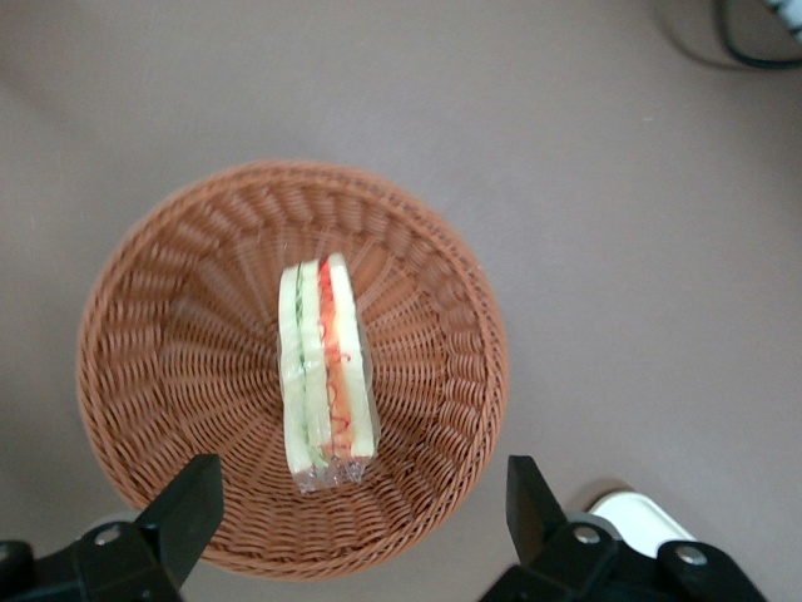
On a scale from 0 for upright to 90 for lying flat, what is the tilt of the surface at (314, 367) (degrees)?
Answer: 50 deg
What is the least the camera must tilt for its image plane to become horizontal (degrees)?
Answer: 5 deg
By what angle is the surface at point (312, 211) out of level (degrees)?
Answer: 57 deg
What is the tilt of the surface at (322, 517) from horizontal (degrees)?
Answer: 56 deg
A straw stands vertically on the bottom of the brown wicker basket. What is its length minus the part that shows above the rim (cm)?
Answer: 4.7 cm
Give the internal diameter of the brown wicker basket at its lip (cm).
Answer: 27.4 cm
